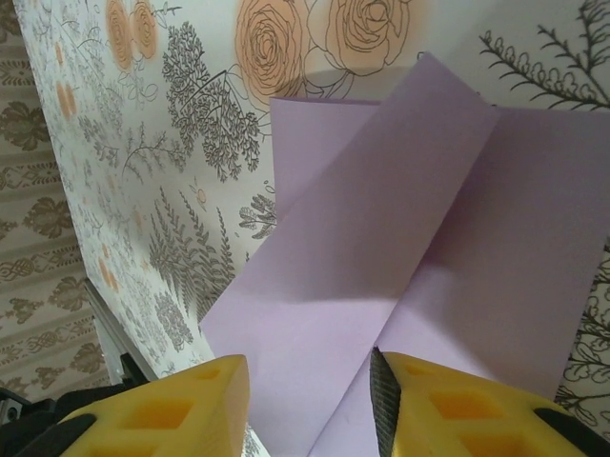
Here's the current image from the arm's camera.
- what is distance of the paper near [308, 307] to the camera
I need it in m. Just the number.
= 0.116
